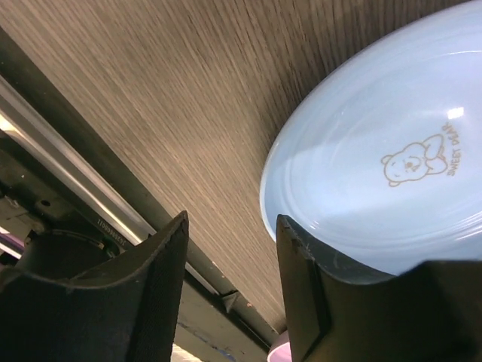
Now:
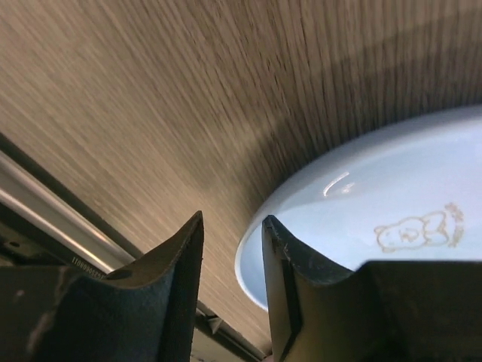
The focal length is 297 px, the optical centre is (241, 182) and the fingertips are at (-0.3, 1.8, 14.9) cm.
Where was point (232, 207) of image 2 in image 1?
[252, 145]
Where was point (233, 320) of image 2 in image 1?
[248, 290]
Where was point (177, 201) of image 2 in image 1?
[202, 143]
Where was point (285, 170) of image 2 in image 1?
[299, 98]
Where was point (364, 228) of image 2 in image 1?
[372, 162]
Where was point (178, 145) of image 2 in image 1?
[207, 80]
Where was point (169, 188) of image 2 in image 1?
[195, 128]
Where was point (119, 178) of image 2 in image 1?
[150, 121]
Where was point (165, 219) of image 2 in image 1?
[189, 166]
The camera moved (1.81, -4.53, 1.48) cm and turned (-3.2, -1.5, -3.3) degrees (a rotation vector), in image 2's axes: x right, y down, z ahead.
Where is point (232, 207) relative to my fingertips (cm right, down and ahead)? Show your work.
In image 1: (252, 145)
Lens distortion: small
With the camera's turn undone = (252, 145) rotated by (3.2, 1.5, 3.3) degrees = (263, 129)
Parallax in y = 129 - 207 = -78 px
Pixels from centre = 129 - 182 = -53 px
Depth = (focal length × move down - pixels from centre × move ahead) / parallax = (297 × (-4.53) - (-53) × 1.48) / (-78) = (-1345.41 - (-78.44)) / (-78) = -1266.97 / (-78) = 16.2 cm
Right of the camera = (x - centre x) × depth / focal length = (232 - 241) × 16.2 / 297 = -0.5 cm
Down from the camera = (y - centre y) × depth / focal length = (207 - 182) × 16.2 / 297 = 1.4 cm
From the fingertips = (right, down, depth) - fingertips = (-0.5, 1.4, 16.2) - (-0.3, 1.8, 14.9) = (-0.2, -0.4, 1.3) cm
If I closed now, would that point be between the fingertips? maybe
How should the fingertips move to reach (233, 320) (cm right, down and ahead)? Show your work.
In image 1: (248, 290)
Lens distortion: small
With the camera's turn undone = (248, 290) rotated by (3.2, 1.5, 3.3) degrees = (250, 272)
Parallax in y = 272 - 320 = -48 px
Pixels from centre = 272 - 182 = 90 px
Depth = (focal length × move down - pixels from centre × move ahead) / parallax = (297 × (-4.53) - 90 × 1.48) / (-48) = (-1345.41 - 133.2) / (-48) = -1478.61 / (-48) = 30.8 cm
Right of the camera = (x - centre x) × depth / focal length = (233 - 241) × 30.8 / 297 = -0.8 cm
Down from the camera = (y - centre y) × depth / focal length = (320 - 182) × 30.8 / 297 = 14.3 cm
From the fingertips = (right, down, depth) - fingertips = (-0.8, 14.3, 30.8) - (-0.3, 1.8, 14.9) = (-0.5, 12.5, 15.9) cm
If I closed now, would that point be between the fingertips? no
